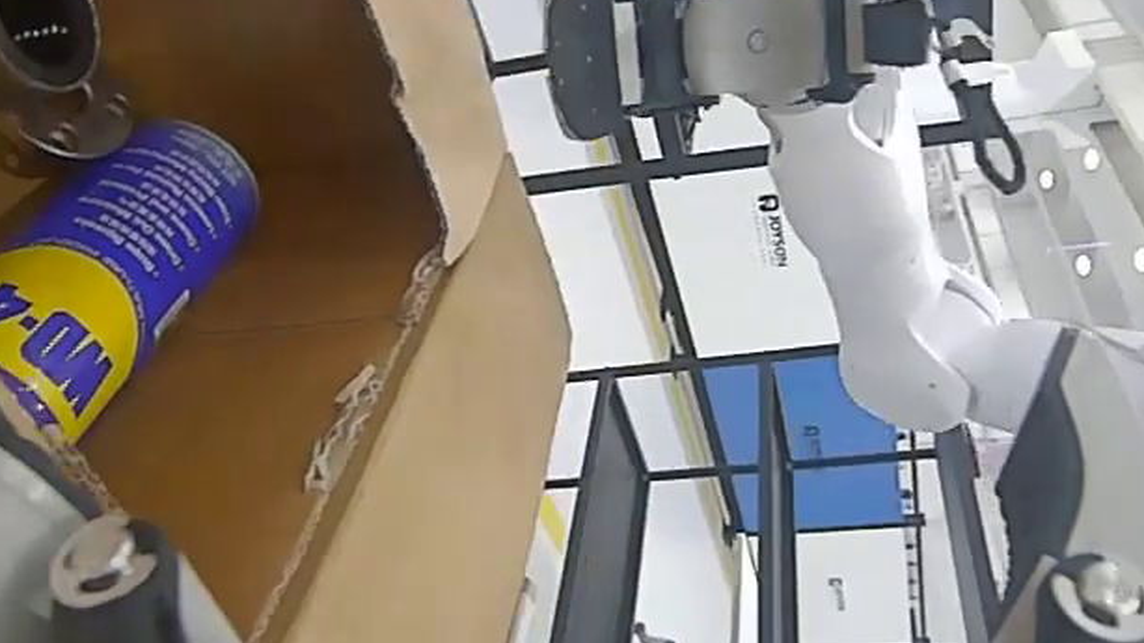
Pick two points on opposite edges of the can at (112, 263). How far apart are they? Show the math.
Actual size ≈ 5.7 cm
Opposite edges: (51, 202), (172, 323)
Size in pixels = √((172 - 51)² + (323 - 202)²) = 171 px
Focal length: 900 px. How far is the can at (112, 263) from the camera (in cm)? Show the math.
Depth = focal length · actual size / size in pixels = 900 · 5.7 / 171 = 30.0 cm
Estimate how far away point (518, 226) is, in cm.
44.2
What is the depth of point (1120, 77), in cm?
556.7
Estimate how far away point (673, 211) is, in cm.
348.1
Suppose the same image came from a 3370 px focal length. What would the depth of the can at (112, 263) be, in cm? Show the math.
Depth = focal length · actual size / size in pixels = 3370 · 5.7 / 171 = 112.3 cm
